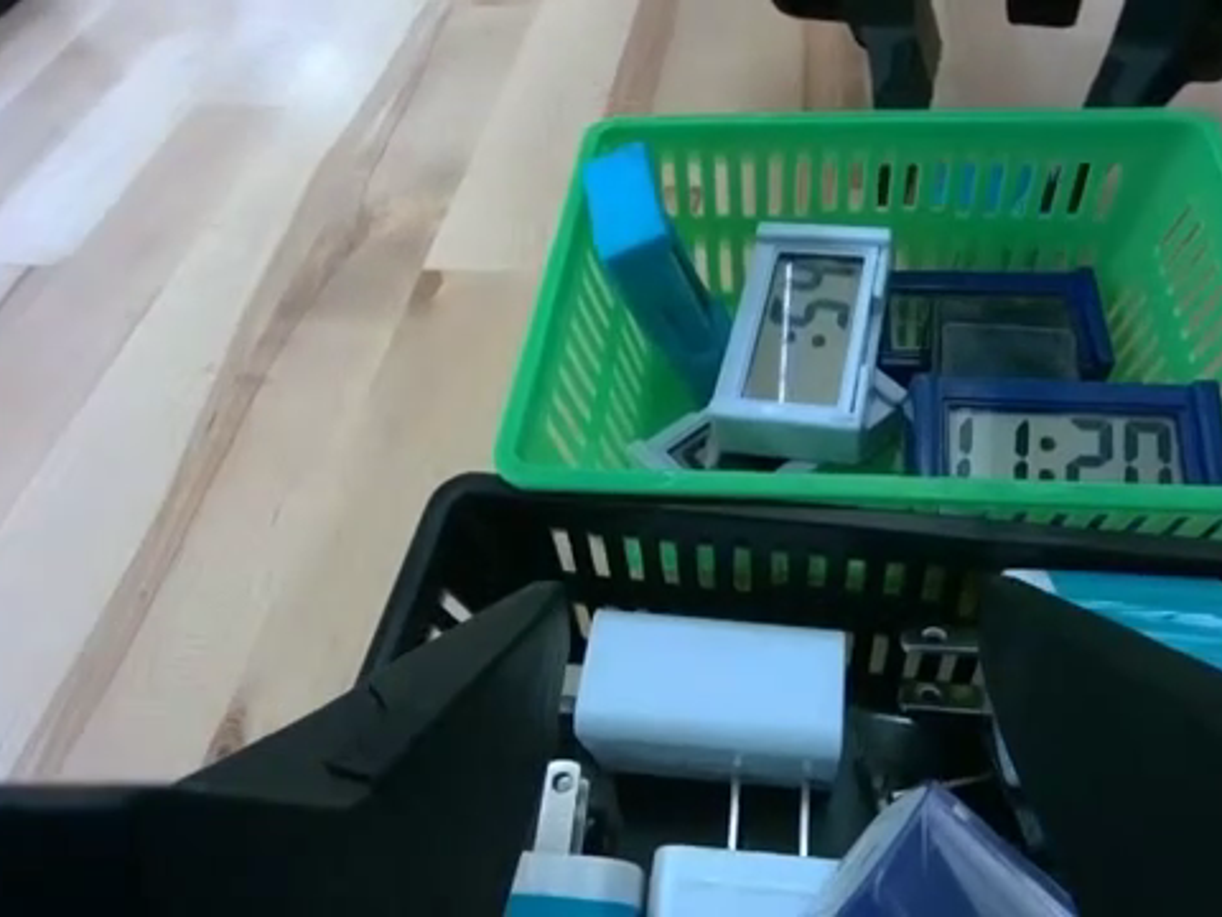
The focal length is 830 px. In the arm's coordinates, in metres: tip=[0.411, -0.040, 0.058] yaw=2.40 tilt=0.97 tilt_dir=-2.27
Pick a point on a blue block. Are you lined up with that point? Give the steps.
Blue block: pixel (681, 317)
Going straight down, the gripper lands at: (776, 703)
Gap right in the image ≈ -0.018 m
Gap up in the image ≈ 0.092 m
Image right, in the arm's axes = (cos(yaw), sin(yaw)) = (cos(2.40), sin(2.40)) = (-0.737, 0.675)
Image up, in the arm's axes = (-sin(yaw), cos(yaw)) = (-0.675, -0.737)
Move = gap right × image right + gap up × image up = -0.018 × (-0.737, 0.675) + 0.092 × (-0.675, -0.737) = (-0.049, -0.080) m
Target = tip + move = (0.411, -0.040) + (-0.049, -0.080) = (0.362, -0.120) m
Length of the move = √((-0.049)² + (-0.080)²) = 0.094 m
Lined up (within 0.02 m)? 0.094 ≥ 0.02, so no
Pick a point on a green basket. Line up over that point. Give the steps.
Green basket: pixel (1004, 189)
Going straight down, the gripper lands at: (776, 703)
Gap right in the image ≈ 0.065 m
Gap up in the image ≈ 0.134 m
Image right, in the arm's axes = (cos(yaw), sin(yaw)) = (cos(2.40), sin(2.40)) = (-0.737, 0.675)
Image up, in the arm's axes = (-sin(yaw), cos(yaw)) = (-0.675, -0.737)
Move = gap right × image right + gap up × image up = 0.065 × (-0.737, 0.675) + 0.134 × (-0.675, -0.737) = (-0.138, -0.055) m
Target = tip + move = (0.411, -0.040) + (-0.138, -0.055) = (0.273, -0.095) m
Length of the move = √((-0.138)² + (-0.055)²) = 0.149 m
Already lined up (within 0.02 m)? 0.149 ≥ 0.02, so no
